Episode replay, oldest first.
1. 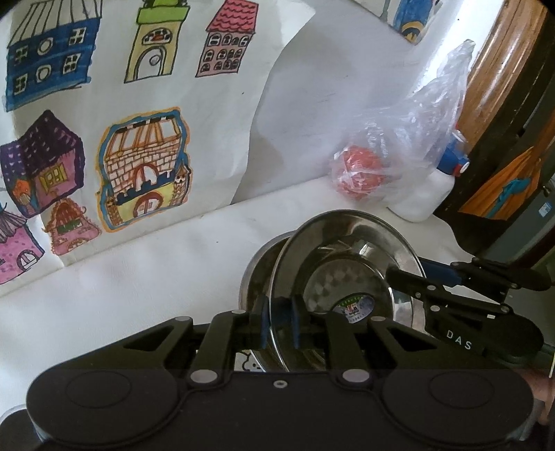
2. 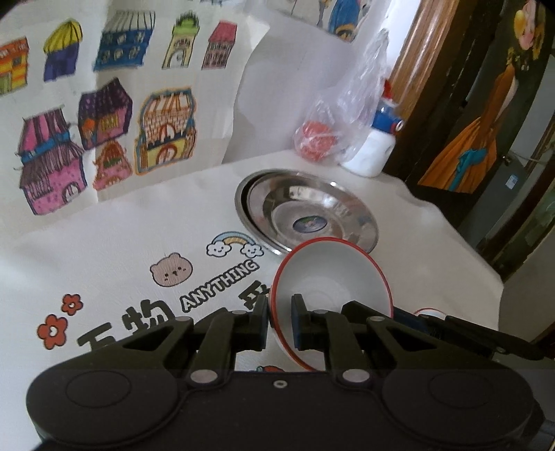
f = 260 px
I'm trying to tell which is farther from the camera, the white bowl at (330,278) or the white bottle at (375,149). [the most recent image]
the white bottle
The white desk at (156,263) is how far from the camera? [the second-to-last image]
8.3 inches
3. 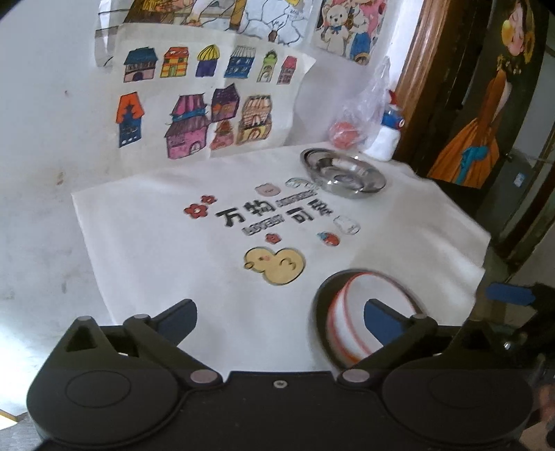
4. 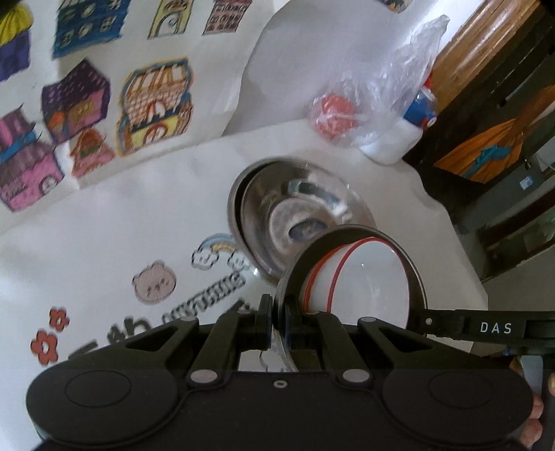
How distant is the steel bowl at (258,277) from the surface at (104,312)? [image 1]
5.1 inches
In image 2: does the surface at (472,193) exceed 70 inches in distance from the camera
no
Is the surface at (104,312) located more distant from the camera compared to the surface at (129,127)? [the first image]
yes
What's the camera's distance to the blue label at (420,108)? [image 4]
12.6 inches
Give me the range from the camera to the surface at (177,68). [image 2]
8.7 inches
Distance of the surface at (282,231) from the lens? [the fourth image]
10.8 inches
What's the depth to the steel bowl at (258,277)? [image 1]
7.6 inches
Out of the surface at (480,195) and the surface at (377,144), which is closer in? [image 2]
the surface at (377,144)
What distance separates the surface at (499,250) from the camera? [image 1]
46.4 inches
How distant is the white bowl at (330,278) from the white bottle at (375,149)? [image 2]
14.1 inches
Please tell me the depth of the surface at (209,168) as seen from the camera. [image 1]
8.7 inches
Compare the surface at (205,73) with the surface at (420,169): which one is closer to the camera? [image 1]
the surface at (205,73)
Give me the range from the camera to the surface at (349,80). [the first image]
9.8 inches
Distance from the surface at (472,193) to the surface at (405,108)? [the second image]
38.2 inches
